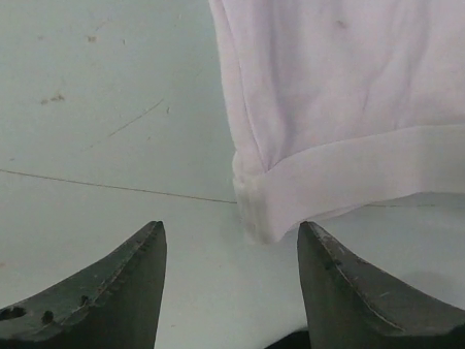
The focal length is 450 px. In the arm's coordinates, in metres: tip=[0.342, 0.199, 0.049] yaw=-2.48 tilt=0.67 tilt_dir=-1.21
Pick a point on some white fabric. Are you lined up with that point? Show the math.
White fabric: at (419, 43)
Spot straight below the gripper: (210, 199)
Gap right in the picture ≈ 0.088 m
Gap up in the picture ≈ 0.062 m
Picture right, in the arm's axes = (cos(yaw), sin(yaw)) = (cos(-2.48), sin(-2.48)) = (-0.789, -0.614)
Picture up, in the arm's axes = (-sin(yaw), cos(yaw)) = (0.614, -0.789)
Move = gap right * picture right + gap up * picture up = 0.088 * (-0.789, -0.614) + 0.062 * (0.614, -0.789) = (-0.031, -0.103) m
Goal = tip + move = (0.342, 0.199) + (-0.031, -0.103) = (0.311, 0.096) m
Length of the move = sqrt((-0.031)^2 + (-0.103)^2) = 0.108 m
Lined up (within 0.02 m)? 0.108 >= 0.02, so no
